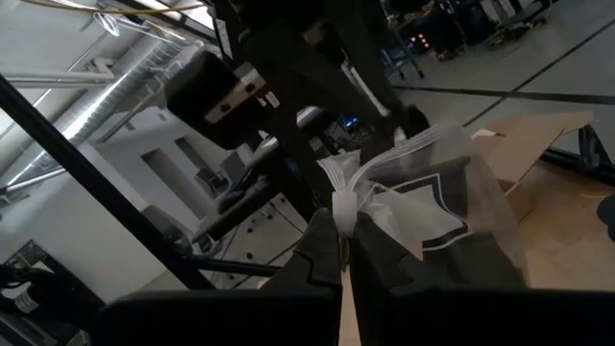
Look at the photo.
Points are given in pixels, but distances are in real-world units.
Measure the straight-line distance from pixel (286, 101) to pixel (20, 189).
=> Estimated: 5.511 m.
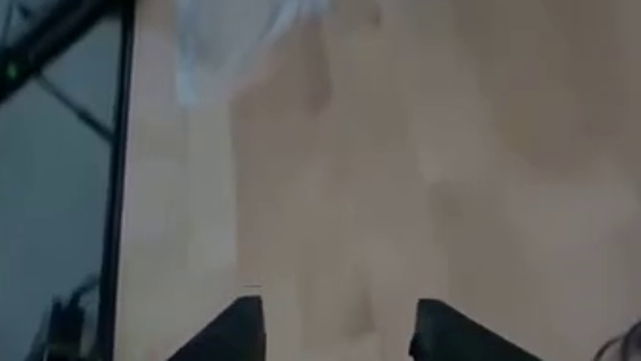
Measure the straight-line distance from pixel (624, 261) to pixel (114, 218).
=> Estimated: 0.368 m.
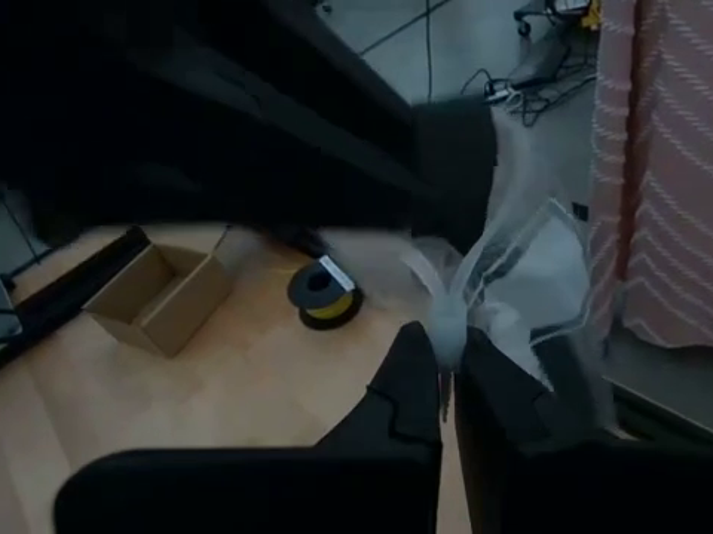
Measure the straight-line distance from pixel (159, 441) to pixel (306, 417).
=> Estimated: 0.136 m.
